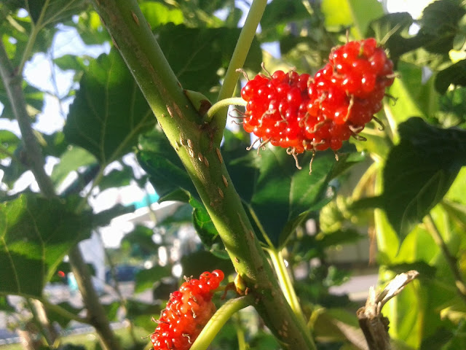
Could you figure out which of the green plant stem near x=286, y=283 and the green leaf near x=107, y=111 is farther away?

green leaf

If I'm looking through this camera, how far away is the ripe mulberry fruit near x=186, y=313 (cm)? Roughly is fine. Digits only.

13

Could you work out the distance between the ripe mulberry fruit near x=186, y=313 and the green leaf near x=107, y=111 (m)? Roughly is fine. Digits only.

0.09

